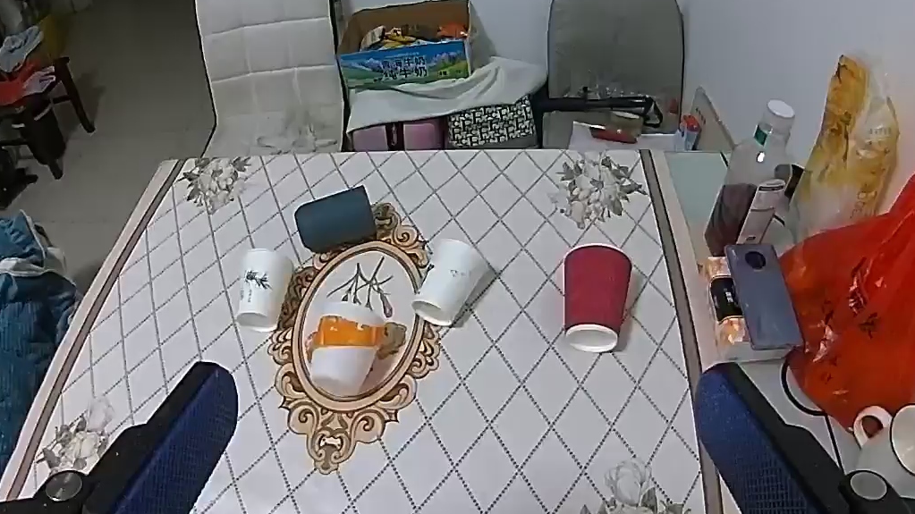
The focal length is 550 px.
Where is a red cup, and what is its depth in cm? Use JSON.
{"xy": [597, 293], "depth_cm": 62.8}
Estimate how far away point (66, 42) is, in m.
3.339
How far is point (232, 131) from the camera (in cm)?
153.1
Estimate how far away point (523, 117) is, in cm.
147.3
